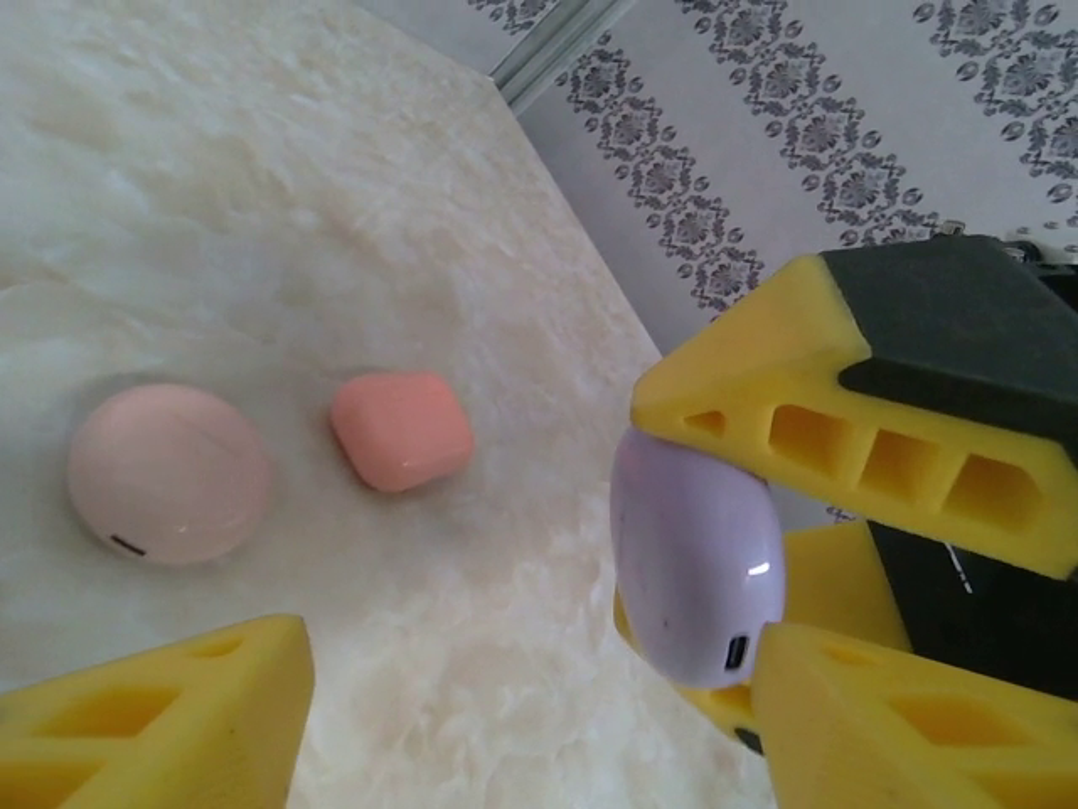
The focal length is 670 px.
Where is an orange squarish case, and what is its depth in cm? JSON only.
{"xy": [401, 430], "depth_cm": 23.7}
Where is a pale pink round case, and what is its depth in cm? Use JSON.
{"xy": [169, 472], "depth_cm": 16.3}
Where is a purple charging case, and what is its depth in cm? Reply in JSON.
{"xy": [694, 548], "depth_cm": 9.9}
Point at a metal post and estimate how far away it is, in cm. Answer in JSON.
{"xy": [556, 51], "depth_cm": 66.0}
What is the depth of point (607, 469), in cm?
39.2
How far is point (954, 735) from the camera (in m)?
0.066
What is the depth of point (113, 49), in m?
0.255
